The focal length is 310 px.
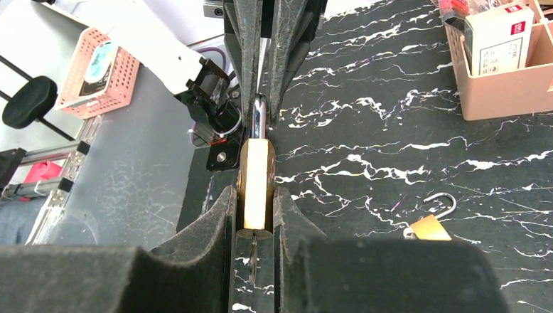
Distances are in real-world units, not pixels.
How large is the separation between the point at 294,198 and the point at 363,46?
12.36 inches

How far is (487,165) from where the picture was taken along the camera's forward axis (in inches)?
15.20

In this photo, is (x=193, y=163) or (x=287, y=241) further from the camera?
(x=193, y=163)

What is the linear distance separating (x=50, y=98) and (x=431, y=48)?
6.020 feet

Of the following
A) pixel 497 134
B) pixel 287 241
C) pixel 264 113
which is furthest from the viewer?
pixel 497 134

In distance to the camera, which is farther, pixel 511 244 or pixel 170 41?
pixel 170 41

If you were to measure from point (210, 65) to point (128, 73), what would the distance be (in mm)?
463

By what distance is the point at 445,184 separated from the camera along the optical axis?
1.299 ft

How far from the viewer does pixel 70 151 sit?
2.654 ft

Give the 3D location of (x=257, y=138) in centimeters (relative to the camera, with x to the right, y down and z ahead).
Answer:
(-0.9, -0.8, 14.2)

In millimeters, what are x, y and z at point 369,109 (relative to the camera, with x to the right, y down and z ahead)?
(151, -76, 499)

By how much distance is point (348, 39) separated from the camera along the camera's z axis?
1.964 ft

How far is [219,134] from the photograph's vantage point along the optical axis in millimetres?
589

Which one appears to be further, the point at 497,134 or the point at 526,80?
the point at 497,134

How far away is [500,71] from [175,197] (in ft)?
1.767

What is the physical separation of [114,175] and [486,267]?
0.782 metres

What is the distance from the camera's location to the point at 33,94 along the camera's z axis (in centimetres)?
161.7

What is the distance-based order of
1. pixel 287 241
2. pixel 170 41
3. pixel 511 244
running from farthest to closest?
pixel 170 41 > pixel 511 244 > pixel 287 241

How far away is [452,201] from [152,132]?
626mm

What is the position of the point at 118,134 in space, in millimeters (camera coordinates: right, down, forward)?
(-407, -58, 784)

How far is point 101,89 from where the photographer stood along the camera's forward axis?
0.827 metres

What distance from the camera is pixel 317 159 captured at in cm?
49.4

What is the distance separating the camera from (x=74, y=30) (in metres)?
2.190
